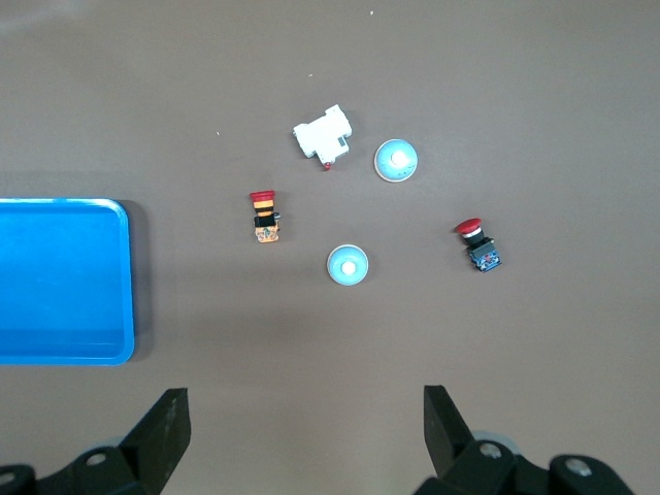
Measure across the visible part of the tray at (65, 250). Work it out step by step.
Physical size ≈ 26.1 cm
Edges: (67, 198), (67, 364)
Size in pixels = 364 - 198 = 166 px
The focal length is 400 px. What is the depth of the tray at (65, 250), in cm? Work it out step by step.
Distance = focal length · physical size / size in pixels = 400 · 26.1 / 166 = 62.9 cm
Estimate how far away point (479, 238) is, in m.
0.60
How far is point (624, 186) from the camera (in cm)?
60.7
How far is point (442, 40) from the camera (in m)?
0.59
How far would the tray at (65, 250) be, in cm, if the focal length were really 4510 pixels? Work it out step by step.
Distance = focal length · physical size / size in pixels = 4510 · 26.1 / 166 = 709.1 cm
